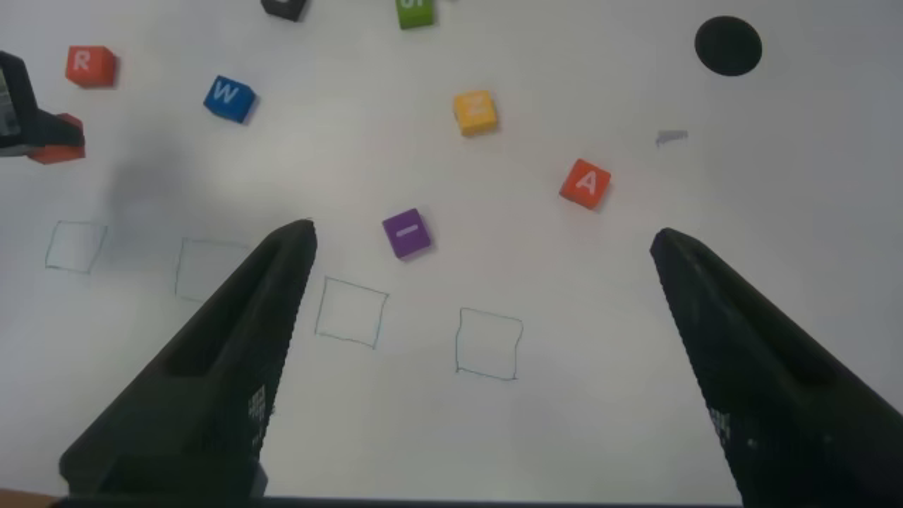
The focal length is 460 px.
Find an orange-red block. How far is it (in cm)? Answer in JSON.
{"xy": [71, 154], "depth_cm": 32.3}
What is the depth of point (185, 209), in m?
0.379
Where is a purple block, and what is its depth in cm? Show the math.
Position in the image: (405, 230)
Edges: (399, 215), (415, 251)
Size in pixels = sqrt((415 - 399)^2 + (251 - 215)^2) = 39 px
True size: about 3.1 cm
Distance from the camera = focal length * true size / size in pixels = 460 * 3.1 / 39 = 36.6 cm
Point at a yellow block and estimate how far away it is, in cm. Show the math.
Position in the image: (474, 107)
Edges: (469, 91), (481, 132)
Size in pixels = sqrt((481 - 469)^2 + (132 - 91)^2) = 43 px
True size: about 3.5 cm
Distance from the camera = focal length * true size / size in pixels = 460 * 3.5 / 43 = 37.4 cm
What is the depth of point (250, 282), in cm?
9.9
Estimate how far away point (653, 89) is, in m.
0.396
